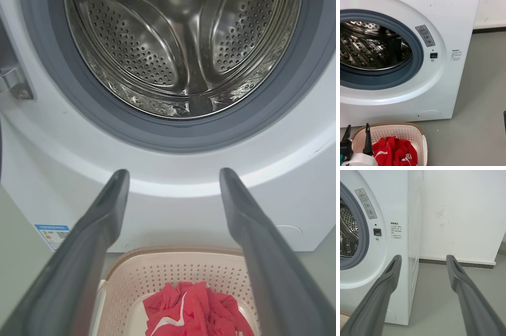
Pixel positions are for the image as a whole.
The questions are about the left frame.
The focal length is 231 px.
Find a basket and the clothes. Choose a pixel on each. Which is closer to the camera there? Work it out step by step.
Basket: at (171, 276), depth ~ 45.2 cm
Clothes: at (194, 310), depth ~ 34.8 cm
Depths: 34.8 < 45.2
Closer: clothes
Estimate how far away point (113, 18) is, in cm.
58.4
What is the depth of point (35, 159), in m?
0.341
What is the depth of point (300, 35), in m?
0.269
